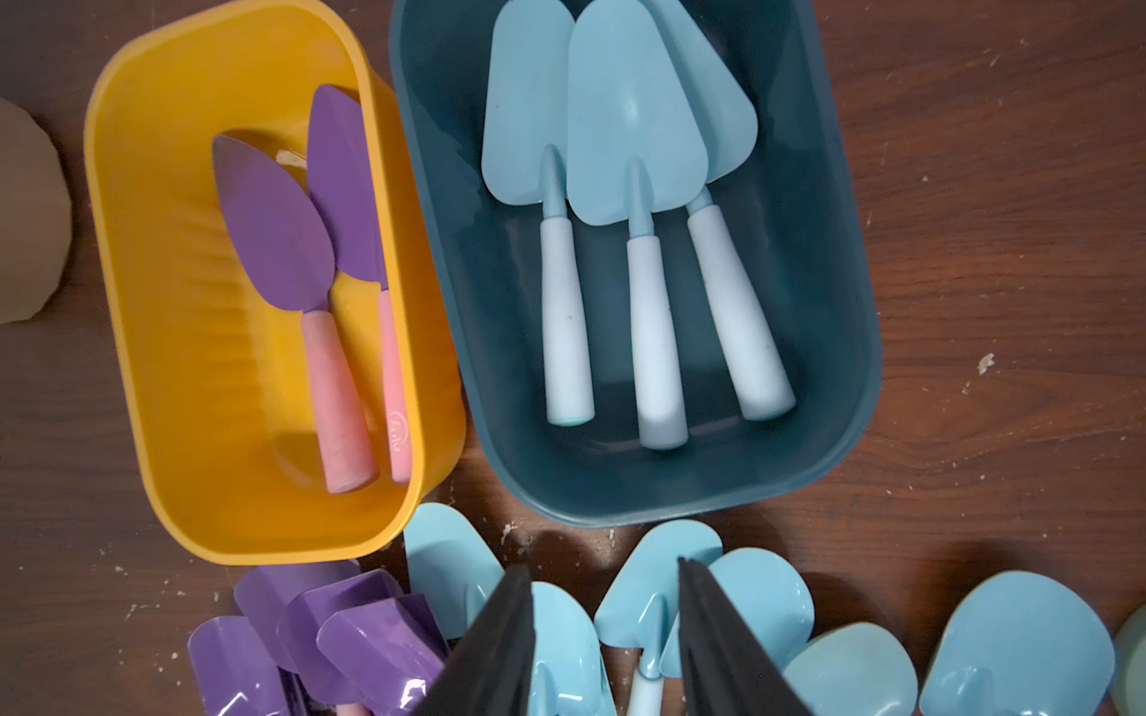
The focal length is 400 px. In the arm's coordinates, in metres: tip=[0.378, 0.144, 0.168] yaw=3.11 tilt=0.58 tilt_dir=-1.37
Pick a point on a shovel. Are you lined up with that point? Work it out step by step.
Shovel: pixel (638, 157)
Where the gripper would land: (609, 503)
Offset right in the picture ~ 0.014 m
Offset up in the picture ~ 0.153 m
Picture right, in the arm's axes = (cos(yaw), sin(yaw)) = (cos(3.11), sin(3.11)) = (-1.000, 0.032)
Picture up, in the arm's axes = (-sin(yaw), cos(yaw)) = (-0.032, -1.000)
Move = offset right * picture right + offset up * picture up = 0.014 * (-1.000, 0.032) + 0.153 * (-0.032, -1.000) = (-0.019, -0.153) m
New position = tip + move = (0.378, 0.144) + (-0.019, -0.153) = (0.359, -0.009) m
Length of the move = sqrt((-0.019)**2 + (-0.153)**2) = 0.154 m
Lined up (within 0.02 m)? 0.154 >= 0.02, so no
